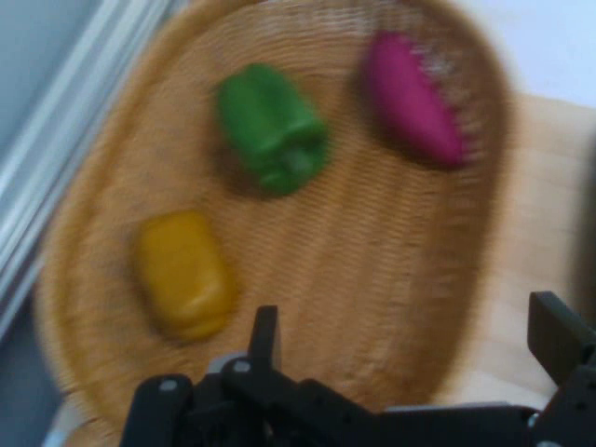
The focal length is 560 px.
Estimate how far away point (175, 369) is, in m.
0.374
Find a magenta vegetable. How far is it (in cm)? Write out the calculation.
Pixel: (413, 97)
Edges: (372, 42), (446, 167)
Size in pixels = sqrt((446 - 372)^2 + (167 - 42)^2) = 145 px
True size: about 10.8 cm
Depth = focal length * true size / size in pixels = 560 * 10.8 / 145 = 41.7 cm
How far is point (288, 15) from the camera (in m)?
0.450
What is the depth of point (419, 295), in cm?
36.4
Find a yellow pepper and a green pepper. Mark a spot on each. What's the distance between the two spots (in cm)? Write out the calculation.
Yellow pepper: at (183, 273), depth: about 35.5 cm
Green pepper: at (271, 126), depth: about 36.5 cm
Gap in the image plane: about 10.9 cm
Depth gap = 36.5 - 35.5 = 1.0 cm
Distance = sqrt(gap in the image plane^2 + depth gap^2) = sqrt(10.9^2 + 1.0^2) = 10.9 cm
